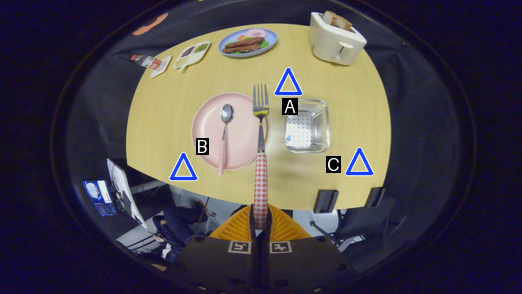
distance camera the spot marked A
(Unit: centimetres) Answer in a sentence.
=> It's about 30 centimeters away.
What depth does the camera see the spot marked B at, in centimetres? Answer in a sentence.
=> Its depth is about 34 centimeters.
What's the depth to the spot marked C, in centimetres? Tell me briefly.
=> 28 centimeters or so.
